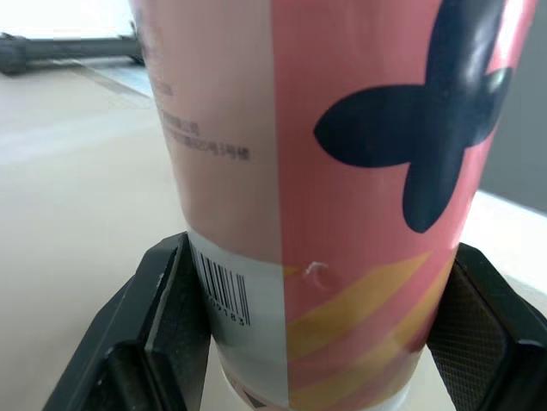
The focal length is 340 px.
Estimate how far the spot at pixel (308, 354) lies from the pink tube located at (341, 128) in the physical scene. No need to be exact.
4 cm.
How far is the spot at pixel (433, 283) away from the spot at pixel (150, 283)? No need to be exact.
5 cm.
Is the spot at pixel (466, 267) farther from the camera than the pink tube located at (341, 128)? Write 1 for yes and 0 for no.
1
